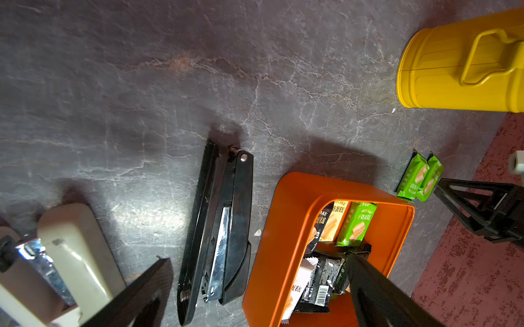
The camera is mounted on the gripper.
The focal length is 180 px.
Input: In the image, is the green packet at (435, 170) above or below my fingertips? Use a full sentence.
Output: In the image, the green packet at (435, 170) is above the fingertips.
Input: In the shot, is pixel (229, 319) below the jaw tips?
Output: Yes.
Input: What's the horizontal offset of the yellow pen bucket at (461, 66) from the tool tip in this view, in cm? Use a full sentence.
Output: Seen from the wrist camera, the yellow pen bucket at (461, 66) is offset from the fingertips by 20.0 cm right.
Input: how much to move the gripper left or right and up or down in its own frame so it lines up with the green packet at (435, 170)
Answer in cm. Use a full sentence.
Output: The sideways and vertical offset from the gripper's axis to the green packet at (435, 170) is 32.3 cm right and 7.7 cm down.
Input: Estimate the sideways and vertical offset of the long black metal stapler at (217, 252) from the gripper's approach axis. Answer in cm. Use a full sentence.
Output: In the tool frame, pointing the fingers straight at the long black metal stapler at (217, 252) calls for a shift of 3.7 cm left and 5.1 cm down.
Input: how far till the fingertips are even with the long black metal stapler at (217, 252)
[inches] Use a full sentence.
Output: Projected onto the approach axis, the distance from the fingertips to the long black metal stapler at (217, 252) comes to 1.9 in.
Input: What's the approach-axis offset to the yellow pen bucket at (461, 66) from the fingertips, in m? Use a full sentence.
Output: The along-axis distance from the fingertips to the yellow pen bucket at (461, 66) works out to 0.140 m.
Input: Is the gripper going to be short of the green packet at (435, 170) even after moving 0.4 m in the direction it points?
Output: no
